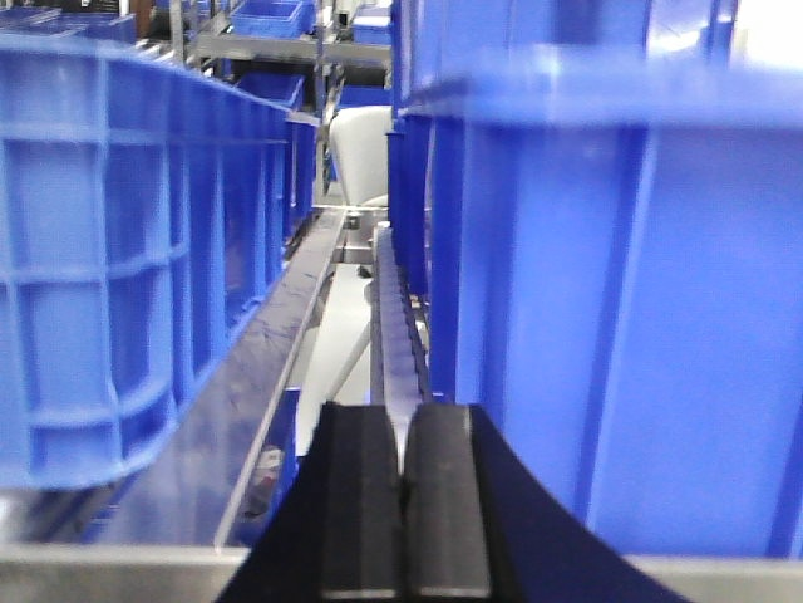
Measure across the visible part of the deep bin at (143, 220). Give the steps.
Physical span ≈ 15.5 cm
Edges: (143, 59), (143, 465)
Span in the image = 465 - 59 = 406 px
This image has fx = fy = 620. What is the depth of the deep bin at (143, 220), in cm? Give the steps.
Depth = focal length × physical span / span in the image = 620 × 15.5 / 406 = 23.7 cm
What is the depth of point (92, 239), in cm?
22.2
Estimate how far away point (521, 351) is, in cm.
18.6
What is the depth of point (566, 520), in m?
0.080
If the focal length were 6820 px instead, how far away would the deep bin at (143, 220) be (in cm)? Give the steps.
Depth = focal length × physical span / span in the image = 6820 × 15.5 / 406 = 260.4 cm
